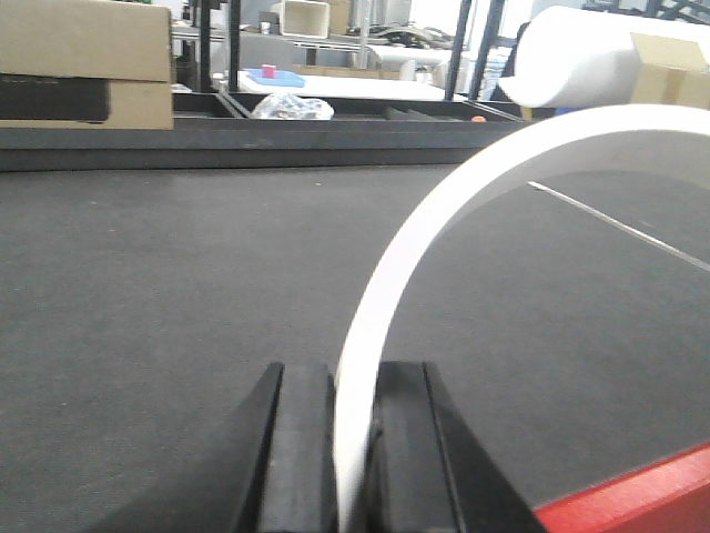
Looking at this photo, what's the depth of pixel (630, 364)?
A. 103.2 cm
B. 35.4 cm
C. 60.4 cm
C.
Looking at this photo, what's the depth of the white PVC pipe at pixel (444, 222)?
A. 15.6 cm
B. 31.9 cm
A.
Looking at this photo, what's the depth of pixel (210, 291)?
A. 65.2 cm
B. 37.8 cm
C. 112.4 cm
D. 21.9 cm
A.
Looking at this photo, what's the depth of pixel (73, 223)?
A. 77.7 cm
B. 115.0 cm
A.
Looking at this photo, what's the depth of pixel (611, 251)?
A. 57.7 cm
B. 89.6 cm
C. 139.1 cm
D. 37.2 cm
B.
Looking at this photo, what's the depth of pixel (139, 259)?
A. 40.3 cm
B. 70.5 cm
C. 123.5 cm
B.
